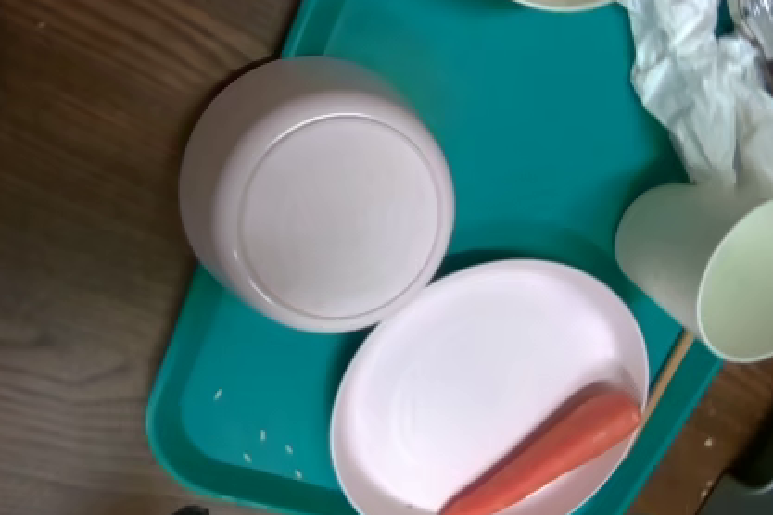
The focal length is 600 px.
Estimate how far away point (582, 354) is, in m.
0.354
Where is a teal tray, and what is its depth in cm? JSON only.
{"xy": [508, 73], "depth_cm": 28.3}
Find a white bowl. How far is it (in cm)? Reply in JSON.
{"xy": [314, 167], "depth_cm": 22.0}
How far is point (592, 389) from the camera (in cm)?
36.4
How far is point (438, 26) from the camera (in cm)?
26.7
